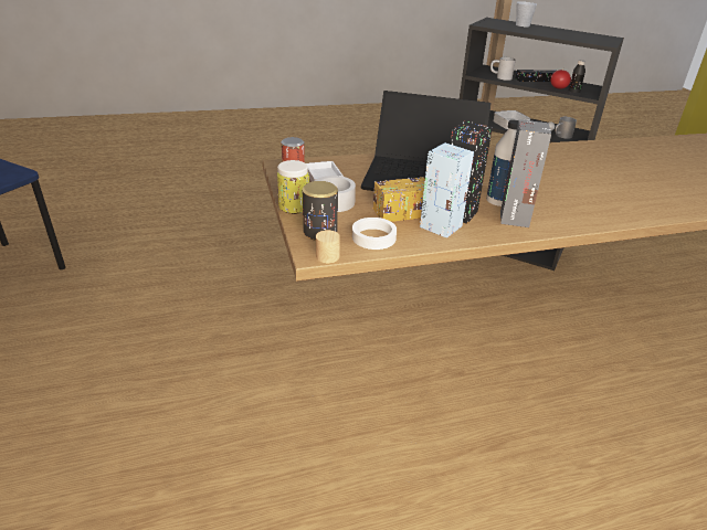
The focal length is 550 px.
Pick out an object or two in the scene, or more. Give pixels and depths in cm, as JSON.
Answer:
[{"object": "cylinder", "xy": [327, 246], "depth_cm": 109.4}, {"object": "jar", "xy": [292, 186], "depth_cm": 123.4}, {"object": "box", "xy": [399, 199], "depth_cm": 123.7}]

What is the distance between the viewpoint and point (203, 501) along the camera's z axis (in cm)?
160.7

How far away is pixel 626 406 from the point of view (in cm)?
192.5

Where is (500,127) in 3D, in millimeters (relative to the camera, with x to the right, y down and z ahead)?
(674, -629, 2469)

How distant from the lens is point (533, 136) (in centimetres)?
114.6

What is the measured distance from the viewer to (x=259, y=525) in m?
1.549

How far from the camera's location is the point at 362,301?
2.400m

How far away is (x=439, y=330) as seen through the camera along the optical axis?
2.252 metres

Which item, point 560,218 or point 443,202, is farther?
point 560,218

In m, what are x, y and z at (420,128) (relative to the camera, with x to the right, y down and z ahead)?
(0.188, -0.383, 1.531)

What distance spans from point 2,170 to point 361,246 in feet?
6.071

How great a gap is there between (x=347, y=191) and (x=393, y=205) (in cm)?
11.8

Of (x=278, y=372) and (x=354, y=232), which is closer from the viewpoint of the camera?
(x=354, y=232)

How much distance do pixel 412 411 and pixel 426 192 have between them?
96.8 centimetres

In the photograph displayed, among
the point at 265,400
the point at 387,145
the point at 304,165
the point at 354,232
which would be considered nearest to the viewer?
the point at 354,232

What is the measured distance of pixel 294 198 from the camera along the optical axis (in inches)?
49.27

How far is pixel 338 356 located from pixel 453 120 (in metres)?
1.019

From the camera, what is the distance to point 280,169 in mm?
1231
